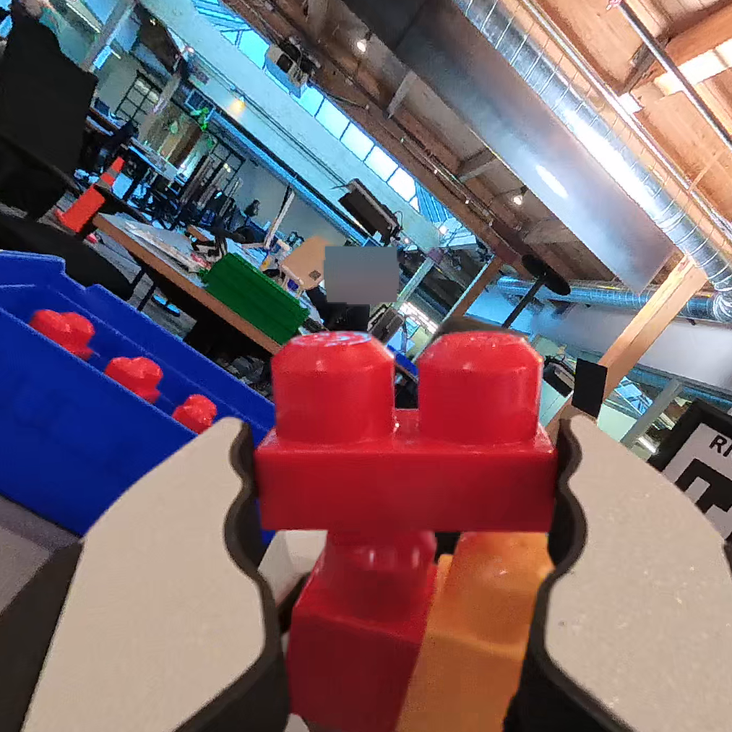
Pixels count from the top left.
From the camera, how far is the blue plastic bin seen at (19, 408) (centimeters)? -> 35.6 centimeters.
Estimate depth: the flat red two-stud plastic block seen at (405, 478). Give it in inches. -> 4.6 inches.
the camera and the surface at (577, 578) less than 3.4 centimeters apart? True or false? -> False.
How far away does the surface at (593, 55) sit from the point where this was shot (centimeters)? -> 408.5 centimeters.
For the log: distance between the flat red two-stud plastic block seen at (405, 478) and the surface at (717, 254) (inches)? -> 179.9 inches.
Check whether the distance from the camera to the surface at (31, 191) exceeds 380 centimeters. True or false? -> False.
